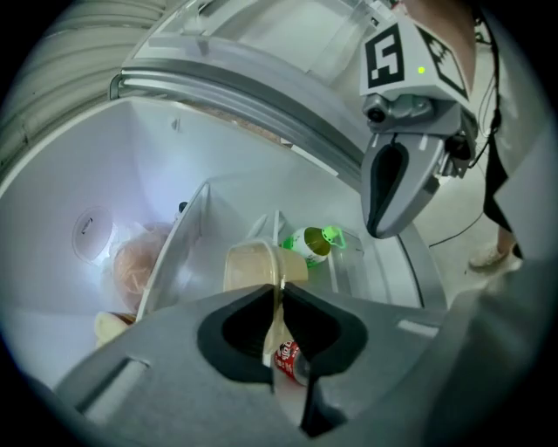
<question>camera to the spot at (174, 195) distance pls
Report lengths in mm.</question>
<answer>314</answer>
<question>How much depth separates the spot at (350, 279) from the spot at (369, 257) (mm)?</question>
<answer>59</answer>
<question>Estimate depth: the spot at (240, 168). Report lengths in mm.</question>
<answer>270</answer>
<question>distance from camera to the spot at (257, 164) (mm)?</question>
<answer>264</answer>
